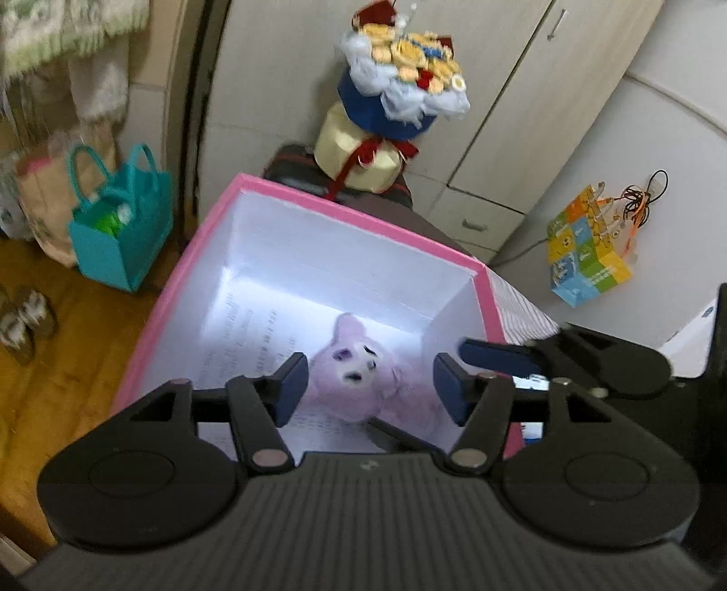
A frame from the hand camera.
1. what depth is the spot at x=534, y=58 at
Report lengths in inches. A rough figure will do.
26
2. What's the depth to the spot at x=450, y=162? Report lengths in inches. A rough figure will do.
36
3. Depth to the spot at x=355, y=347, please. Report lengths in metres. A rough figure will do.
0.26
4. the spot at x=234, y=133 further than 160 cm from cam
no
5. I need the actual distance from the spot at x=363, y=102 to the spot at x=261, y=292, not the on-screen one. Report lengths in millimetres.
405
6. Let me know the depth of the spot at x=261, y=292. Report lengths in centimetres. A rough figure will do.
29
